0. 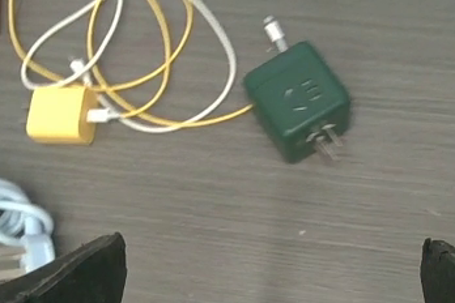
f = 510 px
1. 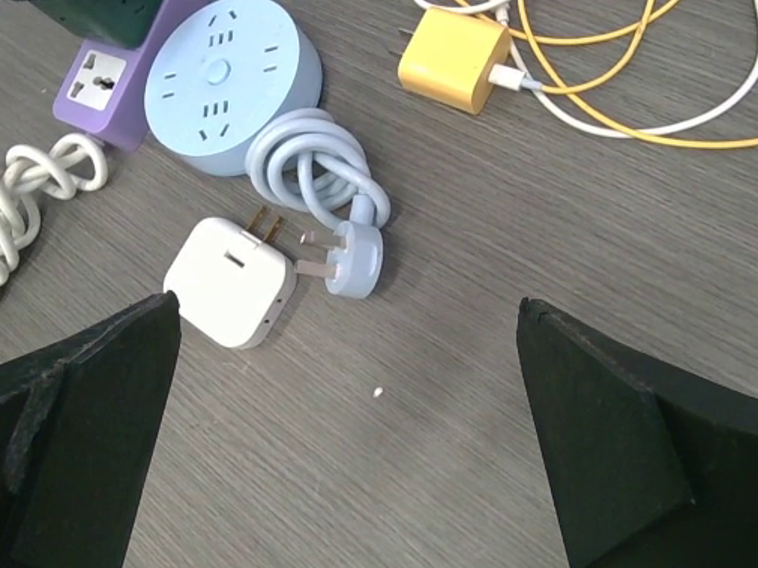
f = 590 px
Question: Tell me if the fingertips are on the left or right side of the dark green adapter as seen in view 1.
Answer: Right.

